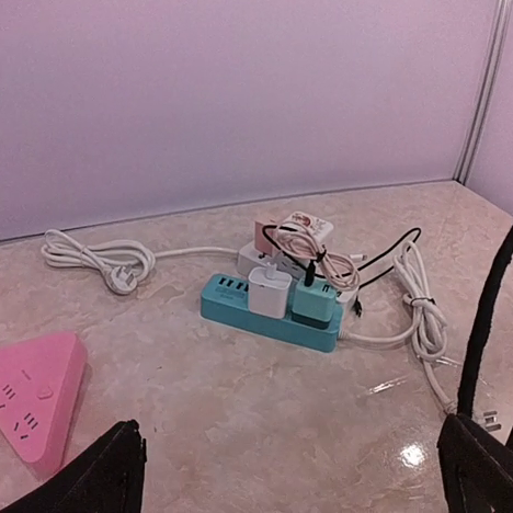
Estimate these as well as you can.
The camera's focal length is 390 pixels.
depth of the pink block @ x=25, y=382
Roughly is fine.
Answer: 28 cm.
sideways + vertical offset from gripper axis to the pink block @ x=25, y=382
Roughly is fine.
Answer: Left by 23 cm and down by 14 cm.
